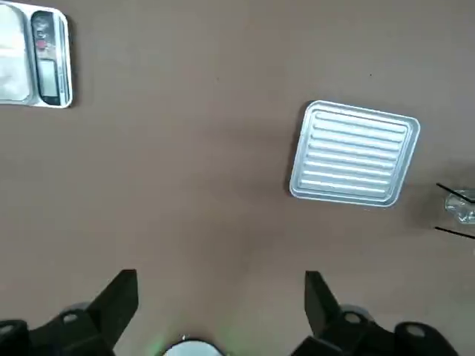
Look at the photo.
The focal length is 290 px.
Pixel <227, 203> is 0.0 centimeters above the work surface.
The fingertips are 41.9 centimeters off the work surface.
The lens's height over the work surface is 55.2 centimeters.
